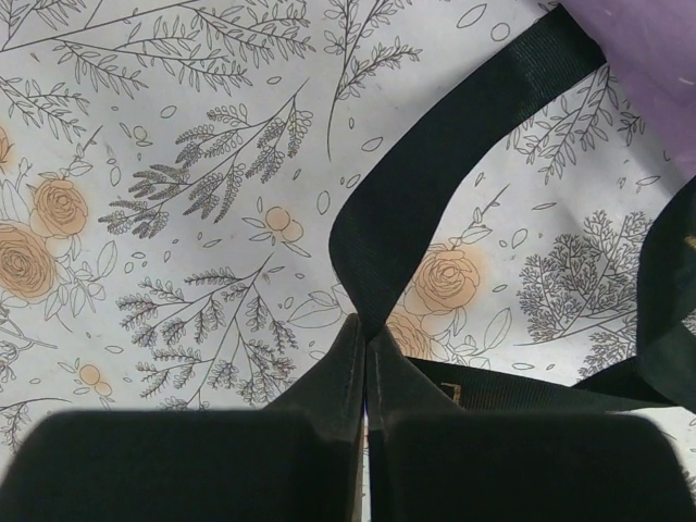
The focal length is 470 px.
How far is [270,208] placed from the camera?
197 millimetres

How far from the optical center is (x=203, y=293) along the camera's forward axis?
0.714ft

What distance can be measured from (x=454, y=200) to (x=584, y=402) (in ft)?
0.282

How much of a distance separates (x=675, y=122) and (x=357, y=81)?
4.13 inches

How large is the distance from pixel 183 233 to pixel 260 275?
1.53 inches

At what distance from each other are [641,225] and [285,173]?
13.8 centimetres

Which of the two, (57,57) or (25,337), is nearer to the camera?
(57,57)

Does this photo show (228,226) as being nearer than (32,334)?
Yes

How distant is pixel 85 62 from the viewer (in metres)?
0.195

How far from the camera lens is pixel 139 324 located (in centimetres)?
23.1

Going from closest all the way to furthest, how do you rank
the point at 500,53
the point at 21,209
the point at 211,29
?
the point at 500,53 < the point at 211,29 < the point at 21,209

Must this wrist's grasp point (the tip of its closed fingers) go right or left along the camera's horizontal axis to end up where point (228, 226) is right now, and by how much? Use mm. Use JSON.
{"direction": "left", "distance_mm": 58}

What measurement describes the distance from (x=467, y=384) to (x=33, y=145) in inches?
8.19

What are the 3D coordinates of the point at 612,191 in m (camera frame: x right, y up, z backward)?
(0.098, 0.025, -0.166)

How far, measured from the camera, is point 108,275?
226 millimetres

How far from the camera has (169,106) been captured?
19.3cm

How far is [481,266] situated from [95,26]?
7.08 inches

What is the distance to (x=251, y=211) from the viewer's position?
0.655ft

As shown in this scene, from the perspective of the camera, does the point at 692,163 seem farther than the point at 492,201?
No

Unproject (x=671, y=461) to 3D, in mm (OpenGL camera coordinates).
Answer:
(22, -14, -30)

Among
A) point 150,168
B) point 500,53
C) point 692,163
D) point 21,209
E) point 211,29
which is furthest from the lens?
point 21,209

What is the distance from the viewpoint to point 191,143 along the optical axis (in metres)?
0.196

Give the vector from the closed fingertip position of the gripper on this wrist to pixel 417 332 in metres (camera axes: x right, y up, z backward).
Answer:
(0.023, -0.010, -0.051)

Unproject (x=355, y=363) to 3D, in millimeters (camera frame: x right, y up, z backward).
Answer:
(2, -23, -103)

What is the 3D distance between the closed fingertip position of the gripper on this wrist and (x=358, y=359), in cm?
4.3

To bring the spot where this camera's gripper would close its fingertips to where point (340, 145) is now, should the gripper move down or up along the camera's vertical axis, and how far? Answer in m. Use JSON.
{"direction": "up", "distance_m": 0.065}

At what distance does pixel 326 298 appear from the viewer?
205mm
